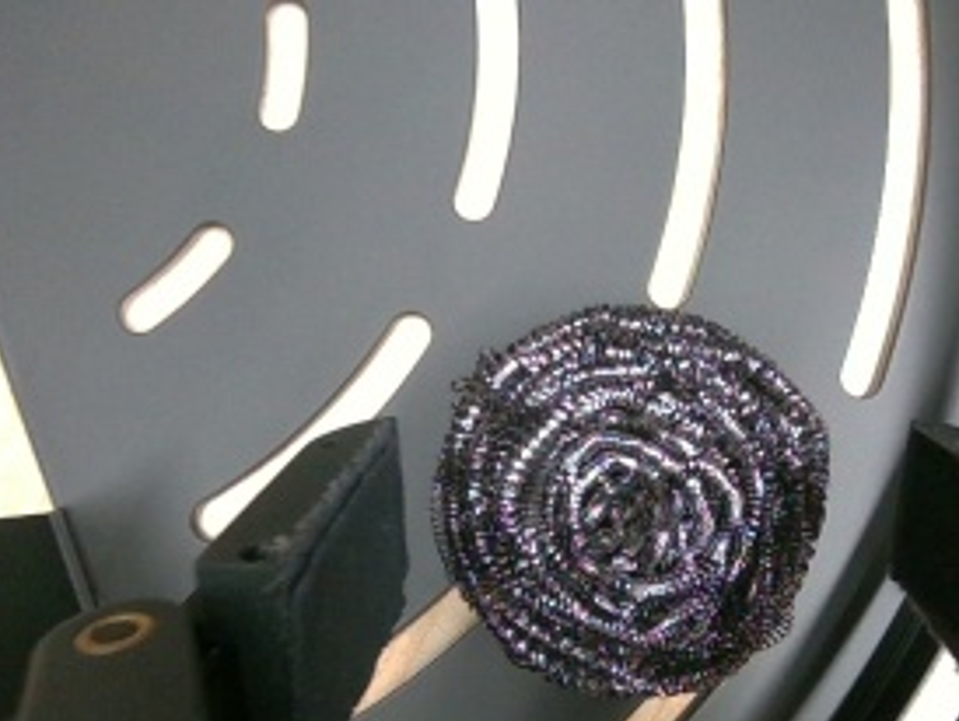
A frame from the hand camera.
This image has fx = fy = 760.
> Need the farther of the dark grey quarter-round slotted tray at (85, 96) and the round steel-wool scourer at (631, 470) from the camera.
The dark grey quarter-round slotted tray
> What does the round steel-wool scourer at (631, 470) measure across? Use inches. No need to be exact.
About 2 inches
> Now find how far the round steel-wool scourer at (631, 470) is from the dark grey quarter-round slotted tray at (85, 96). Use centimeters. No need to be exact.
About 13 centimeters
